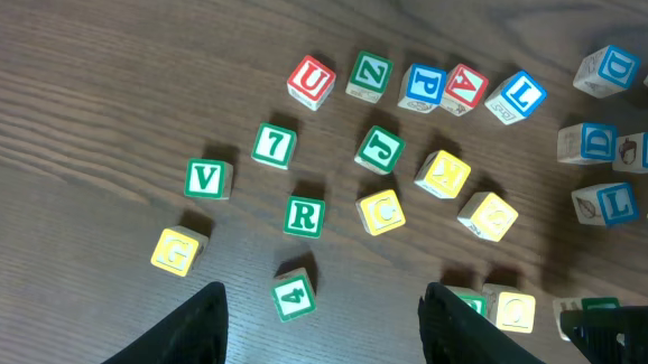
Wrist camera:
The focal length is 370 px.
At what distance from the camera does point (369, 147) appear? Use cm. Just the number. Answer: 29.5
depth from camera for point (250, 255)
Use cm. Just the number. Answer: 31.6
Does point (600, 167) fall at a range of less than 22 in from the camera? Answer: Yes.
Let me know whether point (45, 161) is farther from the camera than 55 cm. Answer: No.
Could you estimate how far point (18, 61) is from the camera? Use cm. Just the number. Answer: 31.7
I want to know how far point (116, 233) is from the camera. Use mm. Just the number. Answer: 313
